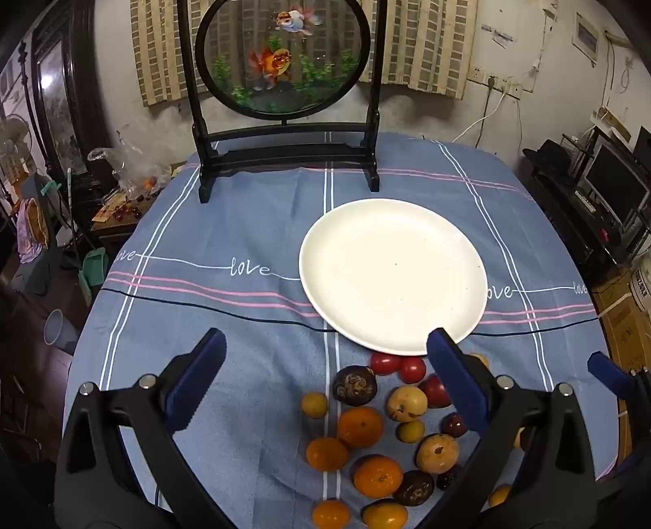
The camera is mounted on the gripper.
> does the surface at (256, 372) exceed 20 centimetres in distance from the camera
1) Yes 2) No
1
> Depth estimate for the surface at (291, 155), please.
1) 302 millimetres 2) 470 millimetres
2
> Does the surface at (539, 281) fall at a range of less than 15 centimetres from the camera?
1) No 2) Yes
1
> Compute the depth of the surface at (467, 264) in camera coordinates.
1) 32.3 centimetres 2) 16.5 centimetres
1
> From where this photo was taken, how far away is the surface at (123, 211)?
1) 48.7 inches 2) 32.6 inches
2
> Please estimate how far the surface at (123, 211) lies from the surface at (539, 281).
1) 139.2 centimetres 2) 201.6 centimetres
1
